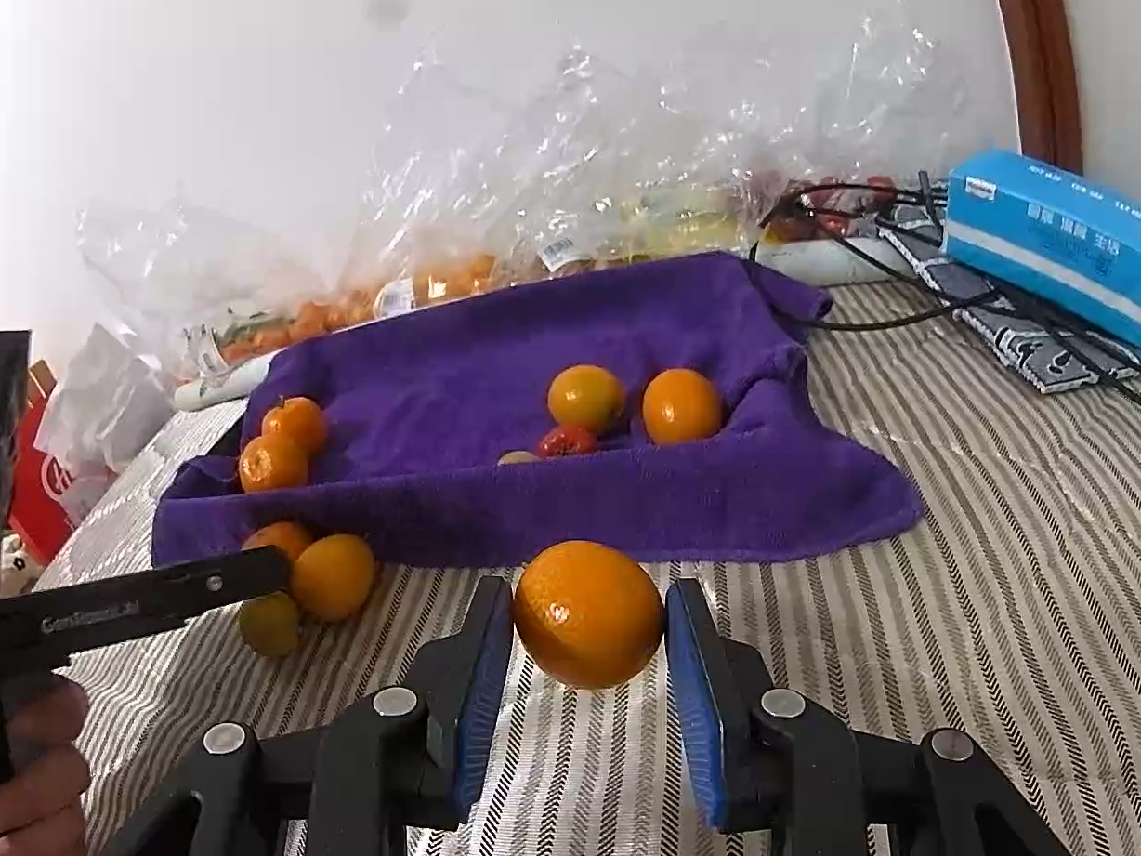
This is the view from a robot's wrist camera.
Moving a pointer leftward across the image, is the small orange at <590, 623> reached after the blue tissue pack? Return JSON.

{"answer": "yes"}

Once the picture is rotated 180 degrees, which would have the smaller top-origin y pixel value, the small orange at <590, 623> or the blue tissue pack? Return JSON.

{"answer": "the small orange"}

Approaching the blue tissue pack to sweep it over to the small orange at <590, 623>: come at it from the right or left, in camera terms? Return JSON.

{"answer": "right"}

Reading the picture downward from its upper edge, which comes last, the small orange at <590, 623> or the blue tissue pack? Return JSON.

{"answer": "the small orange"}

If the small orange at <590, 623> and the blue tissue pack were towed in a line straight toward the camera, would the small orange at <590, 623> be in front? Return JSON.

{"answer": "yes"}

